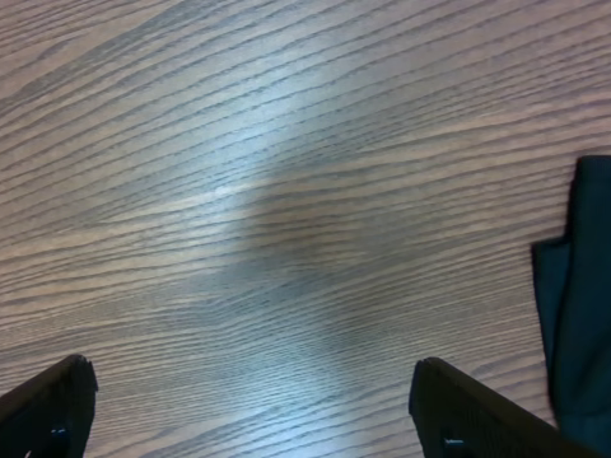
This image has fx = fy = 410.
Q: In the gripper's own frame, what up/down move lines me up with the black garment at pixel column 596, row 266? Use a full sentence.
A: The up/down offset of the black garment at pixel column 596, row 266 from the tool axis, in the gripper's frame, is 5.9 cm down.
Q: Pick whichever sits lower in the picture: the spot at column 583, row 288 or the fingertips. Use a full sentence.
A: The fingertips are lower in the picture.
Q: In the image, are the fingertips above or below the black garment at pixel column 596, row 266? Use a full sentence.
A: In the image, the fingertips are below the black garment at pixel column 596, row 266.
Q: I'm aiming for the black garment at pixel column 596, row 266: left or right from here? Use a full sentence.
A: To bring the tool in line with the black garment at pixel column 596, row 266, nudge it right.
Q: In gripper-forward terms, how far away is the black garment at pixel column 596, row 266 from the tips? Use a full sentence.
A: Depth-wise, along the approach, the black garment at pixel column 596, row 266 lies in front of the fingers by 15.6 cm.
